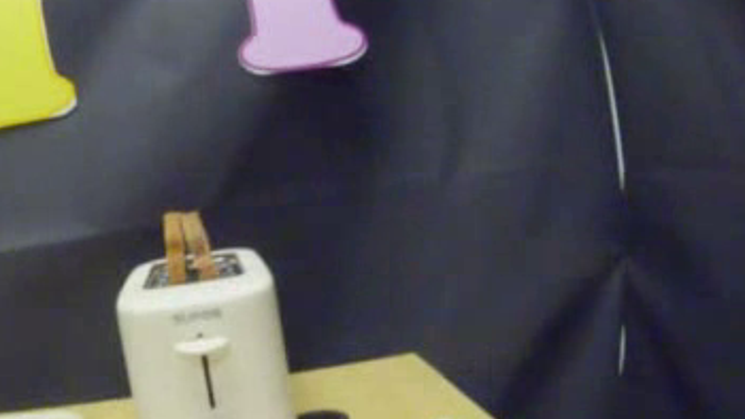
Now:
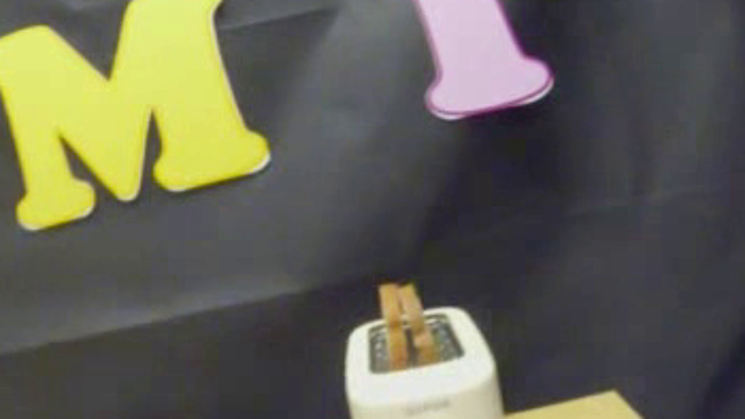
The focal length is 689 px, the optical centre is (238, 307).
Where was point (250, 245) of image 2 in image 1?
[47, 189]
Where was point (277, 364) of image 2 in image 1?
[64, 314]
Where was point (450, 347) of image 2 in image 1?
[230, 270]
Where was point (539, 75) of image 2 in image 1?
[354, 39]
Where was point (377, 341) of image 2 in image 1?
[157, 268]
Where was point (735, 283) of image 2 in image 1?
[550, 260]
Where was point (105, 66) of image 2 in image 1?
out of view
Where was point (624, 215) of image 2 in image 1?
[432, 183]
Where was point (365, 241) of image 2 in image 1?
[162, 191]
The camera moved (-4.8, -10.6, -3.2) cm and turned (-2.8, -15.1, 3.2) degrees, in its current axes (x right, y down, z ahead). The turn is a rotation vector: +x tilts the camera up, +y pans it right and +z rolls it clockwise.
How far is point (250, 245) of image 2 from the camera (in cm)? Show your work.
In image 1: (47, 189)
Lens distortion: too large to triangulate
Depth by eye ≈ 85.2 cm
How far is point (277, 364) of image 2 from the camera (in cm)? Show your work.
In image 1: (64, 314)
Lens distortion: too large to triangulate
Depth by eye ≈ 87.1 cm
